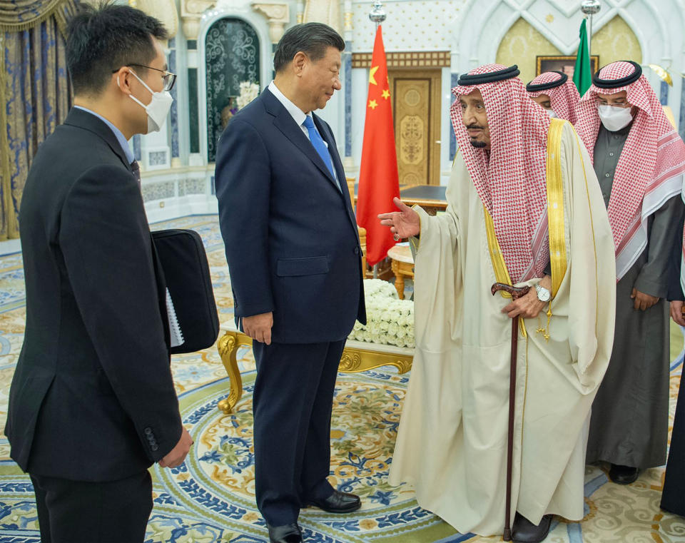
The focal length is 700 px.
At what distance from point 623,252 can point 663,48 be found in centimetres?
783

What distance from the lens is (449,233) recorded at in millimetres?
2506

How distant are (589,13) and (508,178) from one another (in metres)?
5.78

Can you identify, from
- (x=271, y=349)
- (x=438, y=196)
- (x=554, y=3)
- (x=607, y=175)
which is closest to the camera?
(x=271, y=349)

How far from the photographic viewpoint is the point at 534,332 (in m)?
2.35

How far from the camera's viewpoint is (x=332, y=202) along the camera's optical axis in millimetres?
2193

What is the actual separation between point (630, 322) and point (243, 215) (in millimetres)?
1657

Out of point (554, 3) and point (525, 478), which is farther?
point (554, 3)

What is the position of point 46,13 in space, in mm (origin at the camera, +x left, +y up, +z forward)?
(3067, 2671, 7297)

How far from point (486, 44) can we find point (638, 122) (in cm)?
789

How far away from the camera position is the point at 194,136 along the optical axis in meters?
10.4

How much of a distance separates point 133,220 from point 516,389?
157cm

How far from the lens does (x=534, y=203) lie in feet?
7.61

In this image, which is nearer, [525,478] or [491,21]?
[525,478]

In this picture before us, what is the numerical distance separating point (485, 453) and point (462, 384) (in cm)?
25

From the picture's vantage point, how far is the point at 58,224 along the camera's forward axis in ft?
3.95

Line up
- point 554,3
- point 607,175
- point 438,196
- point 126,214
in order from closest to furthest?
1. point 126,214
2. point 607,175
3. point 438,196
4. point 554,3

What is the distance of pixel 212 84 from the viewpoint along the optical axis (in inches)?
407

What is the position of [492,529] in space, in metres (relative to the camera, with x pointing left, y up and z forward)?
(-0.51, -0.88, 2.39)

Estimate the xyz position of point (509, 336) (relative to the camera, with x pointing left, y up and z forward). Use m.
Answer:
(-0.56, -0.22, 2.38)

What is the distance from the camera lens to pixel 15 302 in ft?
18.0

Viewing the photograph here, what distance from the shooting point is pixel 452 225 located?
8.28 feet

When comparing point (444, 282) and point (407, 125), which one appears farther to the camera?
point (407, 125)
